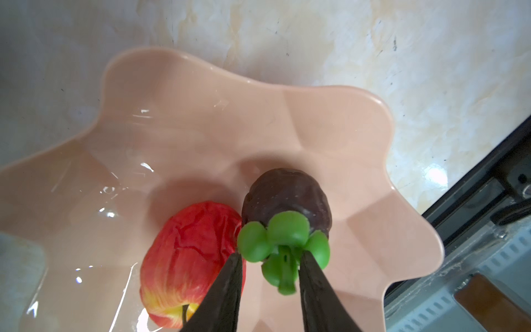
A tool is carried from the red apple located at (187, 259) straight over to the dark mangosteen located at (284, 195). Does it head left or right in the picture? right
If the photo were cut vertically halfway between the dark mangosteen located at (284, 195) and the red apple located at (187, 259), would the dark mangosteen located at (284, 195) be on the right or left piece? right
